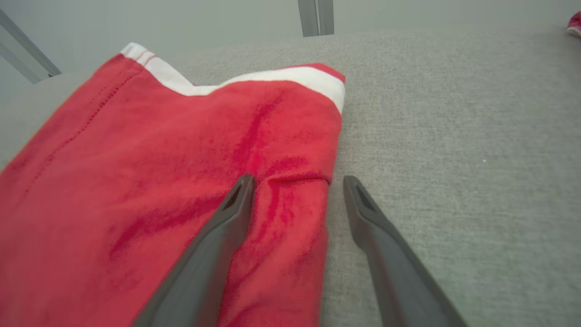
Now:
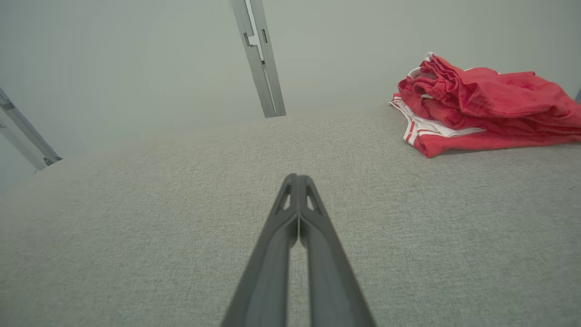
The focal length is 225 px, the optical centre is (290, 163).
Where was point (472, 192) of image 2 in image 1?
out of view
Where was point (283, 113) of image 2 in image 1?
[330, 30]
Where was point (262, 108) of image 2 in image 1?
[301, 23]
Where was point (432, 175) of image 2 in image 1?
out of view
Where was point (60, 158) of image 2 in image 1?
[64, 75]
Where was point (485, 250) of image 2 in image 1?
out of view
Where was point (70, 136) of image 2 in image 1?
[67, 50]
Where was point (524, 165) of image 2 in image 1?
out of view
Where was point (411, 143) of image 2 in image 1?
out of view
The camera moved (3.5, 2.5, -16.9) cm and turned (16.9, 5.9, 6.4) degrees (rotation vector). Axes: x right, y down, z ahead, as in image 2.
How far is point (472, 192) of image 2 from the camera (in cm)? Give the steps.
Match in image 1: out of view, so can't triangulate
Depth by eye ≈ 20.8 cm
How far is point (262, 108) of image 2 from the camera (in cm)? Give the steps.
Match in image 1: (301, 23)
Lens distortion: small
Without the rotation = (301, 23) rotated by (-16.9, -5.9, -6.4) degrees = (267, 103)
Disparity in x = 267 - 262 = 5 px, too small to triangulate
Depth by eye ≈ 76.3 cm
